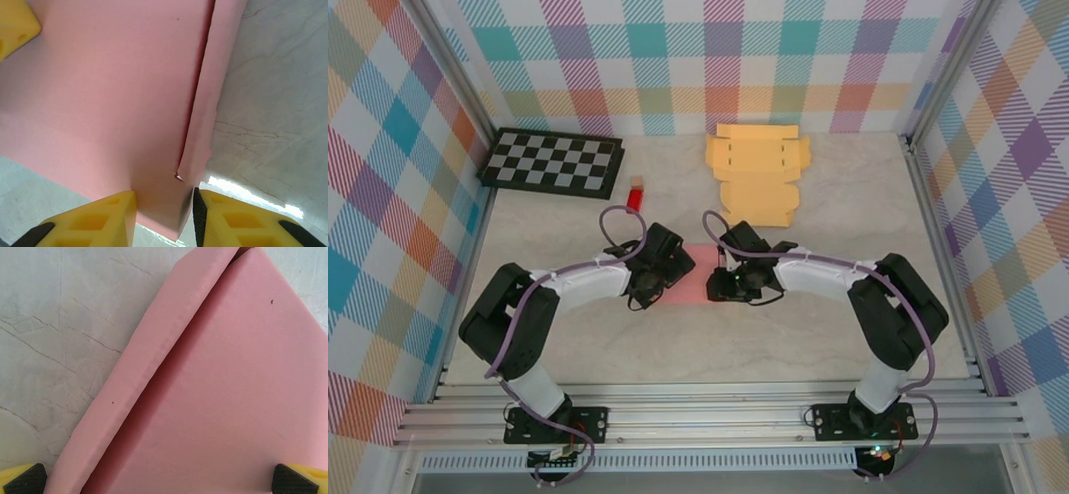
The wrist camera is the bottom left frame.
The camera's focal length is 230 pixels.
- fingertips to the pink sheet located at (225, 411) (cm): 2.4 to the right; 2.8 up; 0.4 forward
